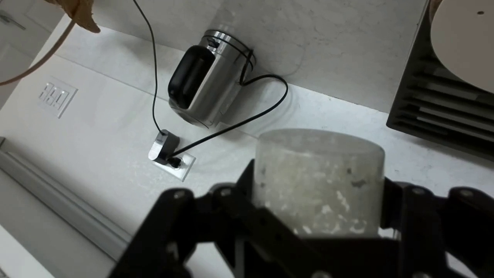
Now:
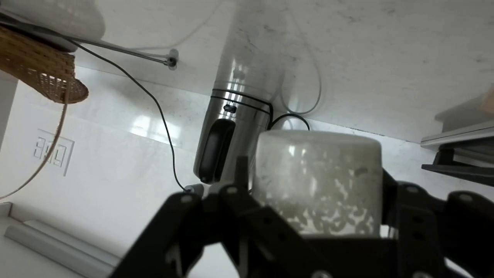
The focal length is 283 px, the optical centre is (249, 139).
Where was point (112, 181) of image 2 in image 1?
[99, 126]
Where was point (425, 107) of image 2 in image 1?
out of view
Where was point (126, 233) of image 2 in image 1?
[97, 176]
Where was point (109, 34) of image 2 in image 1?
out of view
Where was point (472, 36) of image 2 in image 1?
out of view
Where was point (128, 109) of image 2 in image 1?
[133, 65]
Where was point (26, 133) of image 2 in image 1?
[39, 78]
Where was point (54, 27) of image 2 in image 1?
out of view
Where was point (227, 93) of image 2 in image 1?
[217, 32]
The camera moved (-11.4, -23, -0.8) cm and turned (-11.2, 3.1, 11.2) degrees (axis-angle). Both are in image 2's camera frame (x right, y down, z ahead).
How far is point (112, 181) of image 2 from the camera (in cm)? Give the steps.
In image 1: (99, 126)
Lens distortion: small
Corrected for the turn = (99, 126) rotated by (11.2, -3.1, -11.2) degrees = (71, 101)
Disparity in y = 101 - 181 = -80 px
Pixels from centre = 101 - 139 = -38 px
Depth = (focal length · move down - pixels from centre · move ahead) / disparity = (283 · (-23) - (-38) · (-0.8)) / (-80) = (-6509 - 30.4) / (-80) = -6539.4 / (-80) = 81.7 cm
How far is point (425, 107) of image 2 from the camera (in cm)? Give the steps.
In image 1: out of view, so can't triangulate
Depth by eye ≈ 29.5 cm
